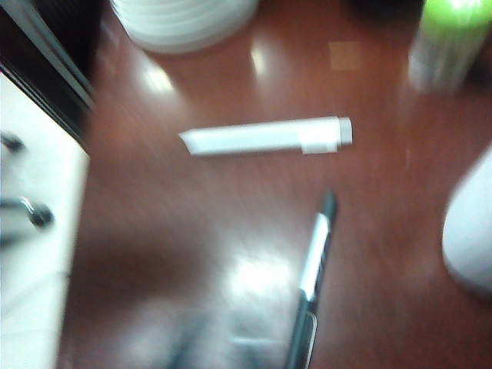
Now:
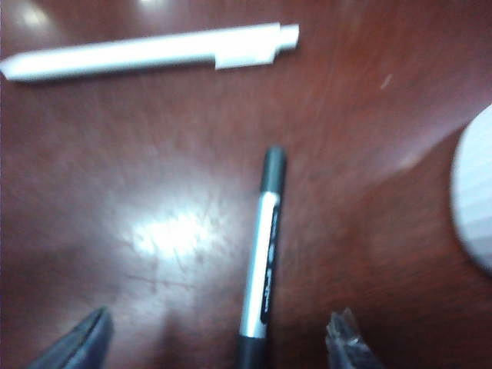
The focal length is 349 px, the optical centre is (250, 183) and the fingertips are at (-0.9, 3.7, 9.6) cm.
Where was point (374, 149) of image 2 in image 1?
[396, 202]
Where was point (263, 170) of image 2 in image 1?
[322, 201]
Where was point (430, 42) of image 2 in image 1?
[442, 134]
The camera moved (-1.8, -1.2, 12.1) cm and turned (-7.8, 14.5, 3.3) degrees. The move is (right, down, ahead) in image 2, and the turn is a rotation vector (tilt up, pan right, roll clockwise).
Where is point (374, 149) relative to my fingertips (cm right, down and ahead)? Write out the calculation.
In image 1: (396, 202)
Lens distortion: small
With the camera's turn undone = (396, 202) rotated by (7.8, -14.5, -3.3) degrees = (300, 149)
Shift in x = 300 - 374 = -74 px
Pixels from centre = 300 - 250 = 50 px
Depth = (focal length * move right - pixels from centre * move ahead) / shift = (349 * (-1.8) - 50 * 12.1) / (-74) = (-628.2 - 605) / (-74) = -1233.2 / (-74) = 16.7 cm
Right of the camera = (x - centre x) * depth / focal length = (374 - 250) * 16.7 / 349 = 5.9 cm
Down from the camera = (y - centre y) * depth / focal length = (149 - 183) * 16.7 / 349 = -1.6 cm
Offset = (right, down, depth) - fingertips = (5.9, -1.6, 16.7) - (-0.9, 3.7, 9.6) = (6.8, -5.3, 7.1) cm
Between the fingers? no
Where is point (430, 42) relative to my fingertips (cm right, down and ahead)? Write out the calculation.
In image 1: (442, 134)
Lens distortion: small
With the camera's turn undone = (442, 134) rotated by (7.8, -14.5, -3.3) degrees = (339, 83)
Shift in x = 339 - 430 = -91 px
Pixels from centre = 339 - 250 = 89 px
Depth = (focal length * move right - pixels from centre * move ahead) / shift = (349 * (-1.8) - 89 * 12.1) / (-91) = (-628.2 - 1076.9) / (-91) = -1705.1 / (-91) = 18.7 cm
Right of the camera = (x - centre x) * depth / focal length = (430 - 250) * 18.7 / 349 = 9.6 cm
Down from the camera = (y - centre y) * depth / focal length = (42 - 183) * 18.7 / 349 = -7.6 cm
Offset = (right, down, depth) - fingertips = (9.6, -7.6, 18.7) - (-0.9, 3.7, 9.6) = (10.5, -11.3, 9.1) cm
Between the fingers? no
